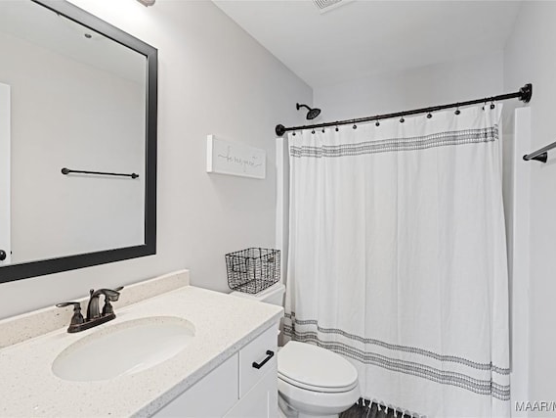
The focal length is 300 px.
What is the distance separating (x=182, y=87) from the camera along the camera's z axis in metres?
1.45

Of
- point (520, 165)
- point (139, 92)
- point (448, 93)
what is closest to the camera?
point (139, 92)

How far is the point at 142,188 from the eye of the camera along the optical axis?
1258mm

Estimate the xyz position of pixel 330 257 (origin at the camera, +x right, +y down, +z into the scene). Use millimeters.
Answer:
(367, 344, 2148)

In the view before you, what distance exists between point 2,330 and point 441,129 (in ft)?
7.06

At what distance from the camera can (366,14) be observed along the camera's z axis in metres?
1.73

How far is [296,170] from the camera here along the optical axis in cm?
227

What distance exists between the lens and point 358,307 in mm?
2061

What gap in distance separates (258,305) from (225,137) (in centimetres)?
99

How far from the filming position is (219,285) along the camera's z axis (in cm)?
171

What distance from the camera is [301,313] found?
2244mm

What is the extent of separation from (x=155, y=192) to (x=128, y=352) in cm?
64

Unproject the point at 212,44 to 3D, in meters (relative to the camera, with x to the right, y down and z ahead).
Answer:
(-0.36, -0.90, 1.64)

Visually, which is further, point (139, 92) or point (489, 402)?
point (489, 402)

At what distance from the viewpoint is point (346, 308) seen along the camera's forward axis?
82.3 inches

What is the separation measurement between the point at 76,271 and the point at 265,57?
1.79 meters

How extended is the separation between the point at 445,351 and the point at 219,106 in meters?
1.93

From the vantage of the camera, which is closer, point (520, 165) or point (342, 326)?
point (520, 165)

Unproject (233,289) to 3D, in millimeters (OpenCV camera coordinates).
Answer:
(-268, 474, 1781)

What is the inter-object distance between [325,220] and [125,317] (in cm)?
145

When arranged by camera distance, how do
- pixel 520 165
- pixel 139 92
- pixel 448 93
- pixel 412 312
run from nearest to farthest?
pixel 139 92
pixel 520 165
pixel 412 312
pixel 448 93

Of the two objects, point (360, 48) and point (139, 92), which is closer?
point (139, 92)

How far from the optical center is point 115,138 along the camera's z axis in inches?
46.6
